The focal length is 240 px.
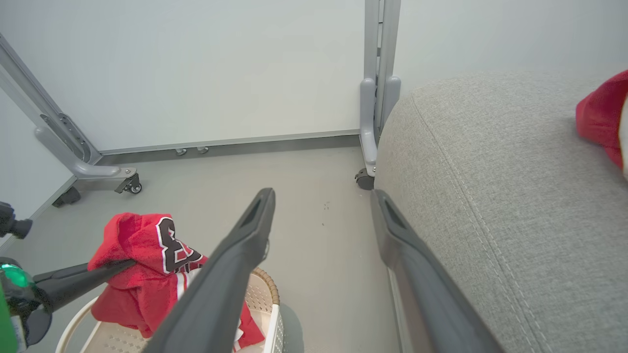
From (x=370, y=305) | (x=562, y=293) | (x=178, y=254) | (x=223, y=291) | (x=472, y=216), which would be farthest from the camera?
(x=370, y=305)

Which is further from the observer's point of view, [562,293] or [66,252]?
[66,252]

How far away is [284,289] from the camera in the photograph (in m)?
0.51

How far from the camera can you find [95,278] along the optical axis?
0.774ft

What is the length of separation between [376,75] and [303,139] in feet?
1.14

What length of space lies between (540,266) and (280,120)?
2.292 ft

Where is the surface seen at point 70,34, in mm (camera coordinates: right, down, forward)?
(-641, -374, 599)

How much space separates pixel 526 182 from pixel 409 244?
0.20 m

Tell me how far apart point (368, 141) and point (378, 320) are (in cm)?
46.5

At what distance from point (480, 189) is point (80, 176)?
106.1 cm

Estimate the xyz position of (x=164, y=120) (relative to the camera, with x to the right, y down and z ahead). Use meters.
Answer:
(-0.484, -0.178, 0.774)

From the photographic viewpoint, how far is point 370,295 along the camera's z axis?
0.48 meters

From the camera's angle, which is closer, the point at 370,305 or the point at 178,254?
the point at 178,254

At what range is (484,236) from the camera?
196 mm

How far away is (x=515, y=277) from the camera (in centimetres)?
16.6

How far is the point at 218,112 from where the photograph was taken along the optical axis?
2.464 feet

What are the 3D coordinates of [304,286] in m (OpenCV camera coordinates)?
(-0.019, 0.235, 0.509)

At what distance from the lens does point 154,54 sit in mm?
636

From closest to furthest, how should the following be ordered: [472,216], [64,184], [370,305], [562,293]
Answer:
[562,293], [472,216], [370,305], [64,184]

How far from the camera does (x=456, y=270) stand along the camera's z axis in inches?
8.01

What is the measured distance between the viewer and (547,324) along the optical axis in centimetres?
14.2

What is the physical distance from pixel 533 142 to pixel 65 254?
1.04 meters

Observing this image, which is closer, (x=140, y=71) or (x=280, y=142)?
(x=140, y=71)
